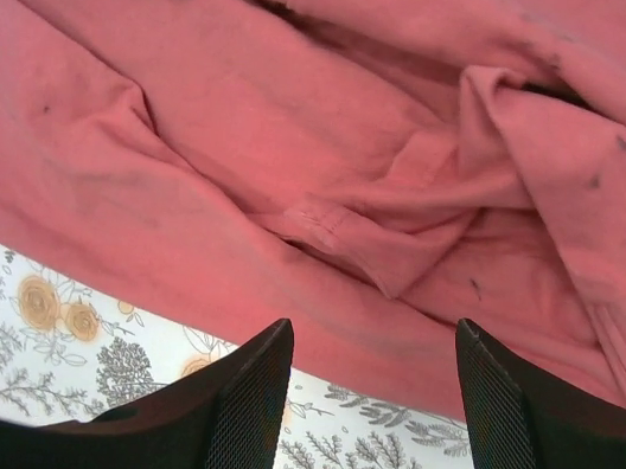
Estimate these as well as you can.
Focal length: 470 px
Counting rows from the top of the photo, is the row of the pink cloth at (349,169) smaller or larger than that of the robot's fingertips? The row number is smaller for the pink cloth at (349,169).
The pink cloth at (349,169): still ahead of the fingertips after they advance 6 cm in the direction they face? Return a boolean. True
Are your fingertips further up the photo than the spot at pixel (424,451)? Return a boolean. True.
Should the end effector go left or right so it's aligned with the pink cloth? Looks like left.
